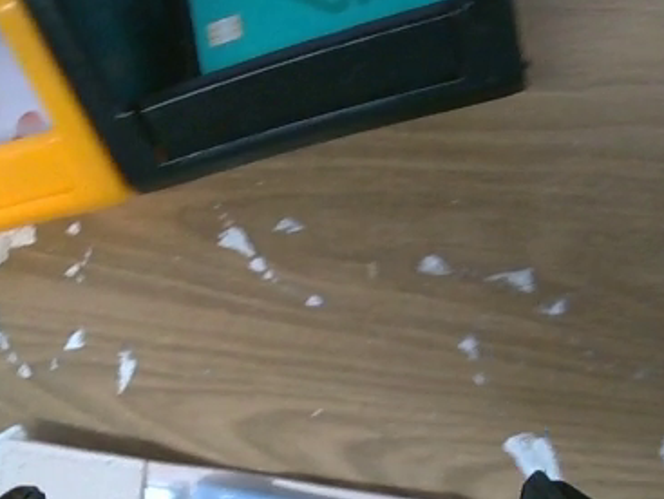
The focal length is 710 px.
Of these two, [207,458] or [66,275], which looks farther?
[66,275]

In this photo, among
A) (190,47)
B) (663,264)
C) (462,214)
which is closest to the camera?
(663,264)

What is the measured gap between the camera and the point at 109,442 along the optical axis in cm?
23.5

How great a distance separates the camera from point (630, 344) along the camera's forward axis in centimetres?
19.2

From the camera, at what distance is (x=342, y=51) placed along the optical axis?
7.42 inches

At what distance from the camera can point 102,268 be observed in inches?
9.88

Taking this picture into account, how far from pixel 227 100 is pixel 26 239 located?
0.117m

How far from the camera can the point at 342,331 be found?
0.217m

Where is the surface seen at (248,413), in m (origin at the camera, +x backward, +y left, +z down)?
(-0.221, 0.026, 0.052)

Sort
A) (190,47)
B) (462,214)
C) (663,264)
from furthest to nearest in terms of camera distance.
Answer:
(190,47) > (462,214) > (663,264)

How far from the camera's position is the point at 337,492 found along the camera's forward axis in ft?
0.665

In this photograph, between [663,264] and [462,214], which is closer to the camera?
[663,264]

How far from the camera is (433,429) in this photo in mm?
203

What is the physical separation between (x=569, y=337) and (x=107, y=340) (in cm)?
15.1

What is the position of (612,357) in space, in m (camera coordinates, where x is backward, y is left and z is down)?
(-0.192, -0.075, 0.029)

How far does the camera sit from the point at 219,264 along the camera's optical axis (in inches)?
9.29

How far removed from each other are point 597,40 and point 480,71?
5.0 cm

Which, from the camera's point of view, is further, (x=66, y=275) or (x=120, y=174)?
(x=66, y=275)

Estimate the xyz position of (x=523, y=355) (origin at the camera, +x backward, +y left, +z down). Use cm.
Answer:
(-19.9, -5.3, 3.0)

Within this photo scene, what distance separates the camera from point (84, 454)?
224 millimetres

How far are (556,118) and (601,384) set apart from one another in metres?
0.077

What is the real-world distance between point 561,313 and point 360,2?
0.365 feet

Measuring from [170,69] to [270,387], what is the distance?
0.367ft
